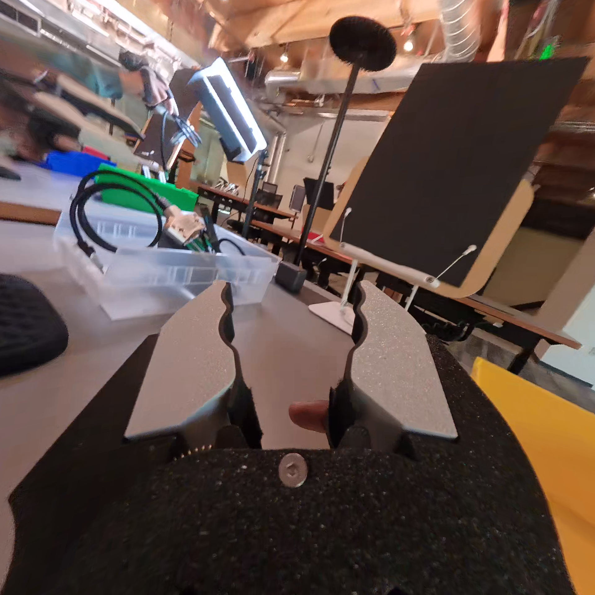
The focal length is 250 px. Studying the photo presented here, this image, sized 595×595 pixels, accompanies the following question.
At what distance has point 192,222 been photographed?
469 millimetres

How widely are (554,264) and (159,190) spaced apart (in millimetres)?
6902

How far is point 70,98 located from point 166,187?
23.52 inches

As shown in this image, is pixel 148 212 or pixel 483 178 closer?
pixel 483 178

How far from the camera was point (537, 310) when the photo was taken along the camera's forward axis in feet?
15.978

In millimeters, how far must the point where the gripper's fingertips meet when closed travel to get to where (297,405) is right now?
121

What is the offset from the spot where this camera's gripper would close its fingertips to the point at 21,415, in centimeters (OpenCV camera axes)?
(-19.8, 9.4, 3.6)

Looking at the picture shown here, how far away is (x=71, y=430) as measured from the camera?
6.0 cm

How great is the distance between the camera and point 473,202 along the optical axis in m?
0.454

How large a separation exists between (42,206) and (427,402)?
2.541 feet

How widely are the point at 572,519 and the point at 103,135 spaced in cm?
63.3

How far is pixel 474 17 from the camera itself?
1.985 meters

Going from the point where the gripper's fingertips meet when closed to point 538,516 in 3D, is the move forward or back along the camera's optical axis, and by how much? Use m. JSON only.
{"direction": "back", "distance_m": 0.097}

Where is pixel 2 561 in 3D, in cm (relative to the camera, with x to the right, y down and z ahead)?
(-14.1, 12.6, 11.9)

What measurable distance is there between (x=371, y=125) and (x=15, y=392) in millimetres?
5833

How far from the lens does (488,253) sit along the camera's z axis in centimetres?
43.2

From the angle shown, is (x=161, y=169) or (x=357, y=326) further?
(x=161, y=169)

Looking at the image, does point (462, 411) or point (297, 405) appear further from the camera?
point (297, 405)

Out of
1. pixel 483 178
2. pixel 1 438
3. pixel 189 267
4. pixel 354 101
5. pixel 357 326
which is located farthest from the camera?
pixel 354 101

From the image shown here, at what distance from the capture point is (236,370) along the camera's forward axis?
7.6 cm

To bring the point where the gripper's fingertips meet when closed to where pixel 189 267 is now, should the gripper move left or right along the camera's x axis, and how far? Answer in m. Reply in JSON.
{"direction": "left", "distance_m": 0.152}

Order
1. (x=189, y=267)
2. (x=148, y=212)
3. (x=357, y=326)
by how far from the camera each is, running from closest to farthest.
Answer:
(x=357, y=326) < (x=189, y=267) < (x=148, y=212)

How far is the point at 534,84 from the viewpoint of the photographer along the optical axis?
17.65 inches

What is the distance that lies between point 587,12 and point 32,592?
4573 mm

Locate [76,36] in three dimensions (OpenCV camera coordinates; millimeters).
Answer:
(-3834, -4526, 4322)

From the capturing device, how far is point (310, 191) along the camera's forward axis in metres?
2.053

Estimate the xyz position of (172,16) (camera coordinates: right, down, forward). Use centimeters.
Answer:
(-190.5, -429.5, 381.2)
